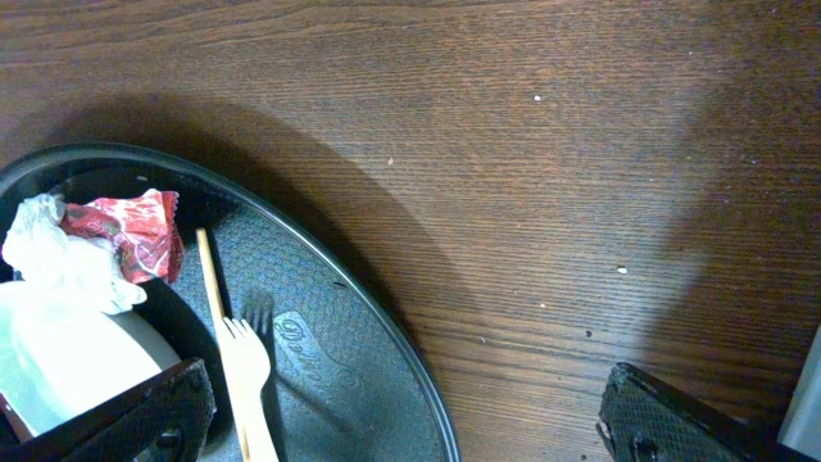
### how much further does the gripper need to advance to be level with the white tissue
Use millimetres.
Still 136mm.

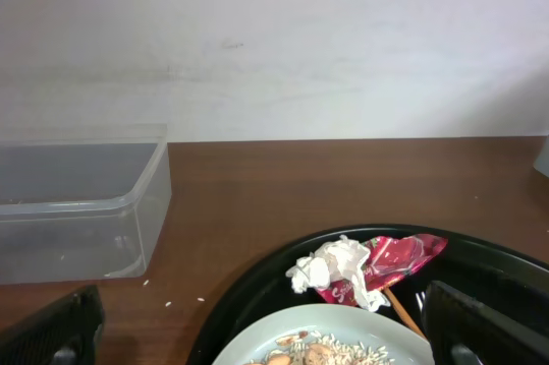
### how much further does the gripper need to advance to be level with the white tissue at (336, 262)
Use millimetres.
Still 158mm.

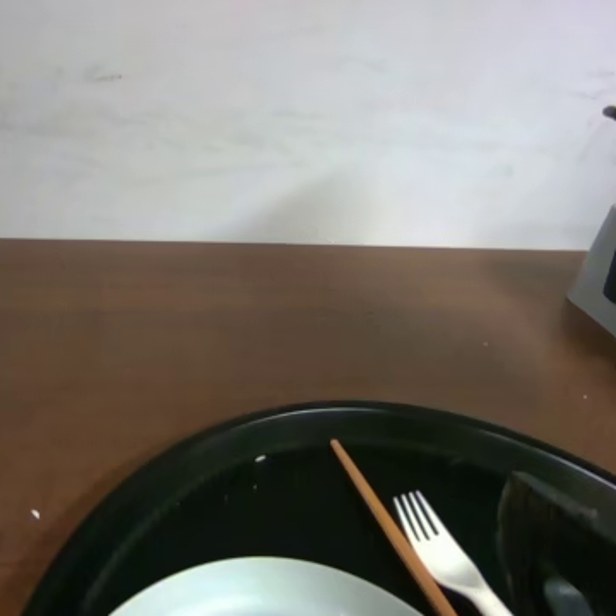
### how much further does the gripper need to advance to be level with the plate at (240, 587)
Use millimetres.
Still 97mm.

